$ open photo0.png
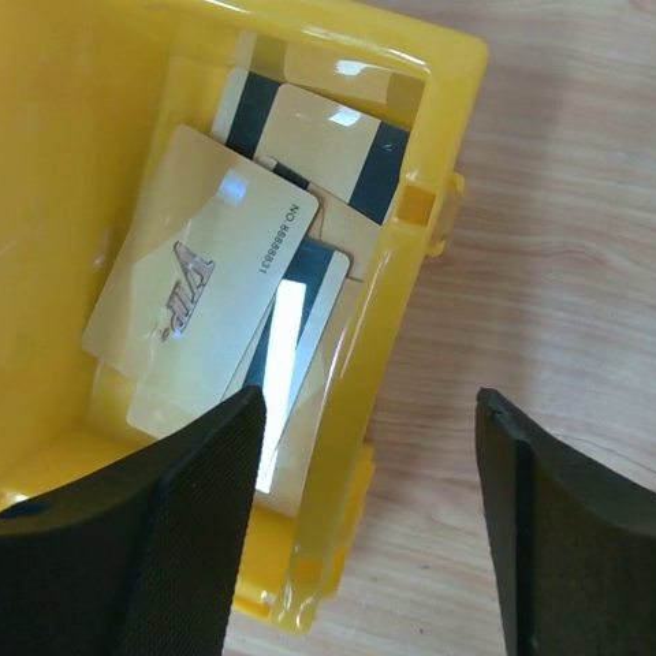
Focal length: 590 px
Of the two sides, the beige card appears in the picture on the left.
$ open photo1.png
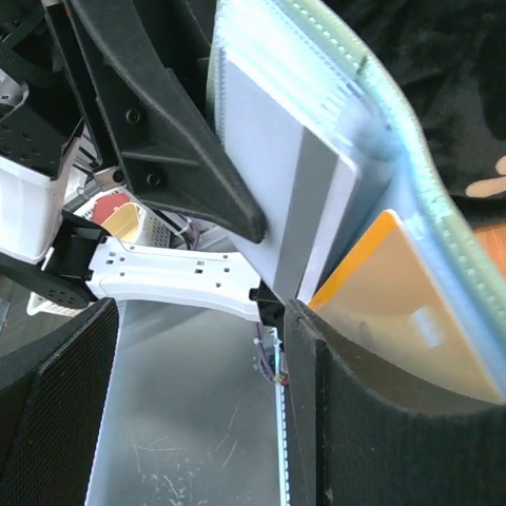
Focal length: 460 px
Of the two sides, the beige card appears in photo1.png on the right.
